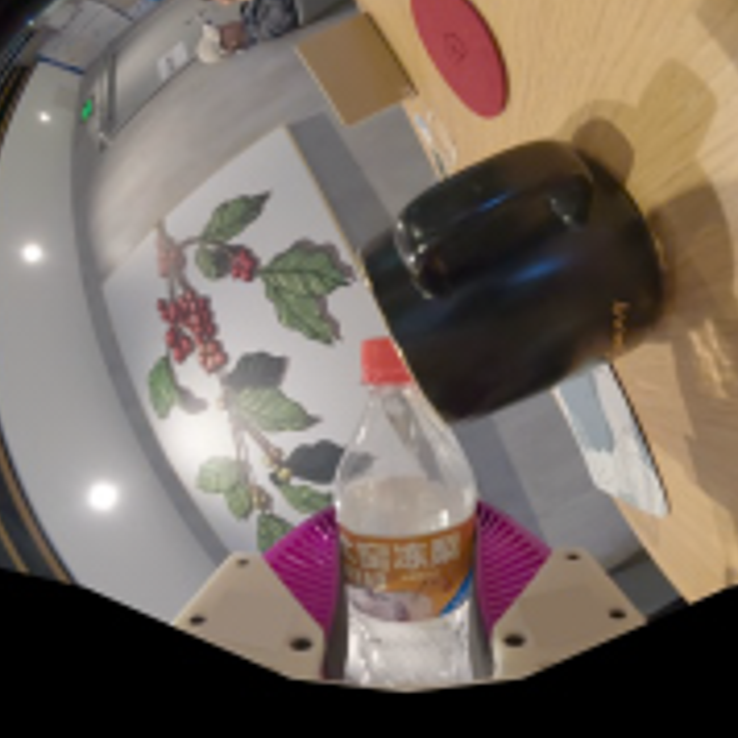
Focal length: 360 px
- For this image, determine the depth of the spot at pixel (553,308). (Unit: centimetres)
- 9.9 cm
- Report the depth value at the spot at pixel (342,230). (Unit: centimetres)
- 123.4 cm
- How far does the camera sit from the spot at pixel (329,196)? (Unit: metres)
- 1.247 m
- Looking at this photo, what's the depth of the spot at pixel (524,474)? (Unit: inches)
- 51.5 in
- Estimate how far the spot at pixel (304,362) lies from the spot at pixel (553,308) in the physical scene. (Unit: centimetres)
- 126.4 cm
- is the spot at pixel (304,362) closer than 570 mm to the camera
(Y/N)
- N
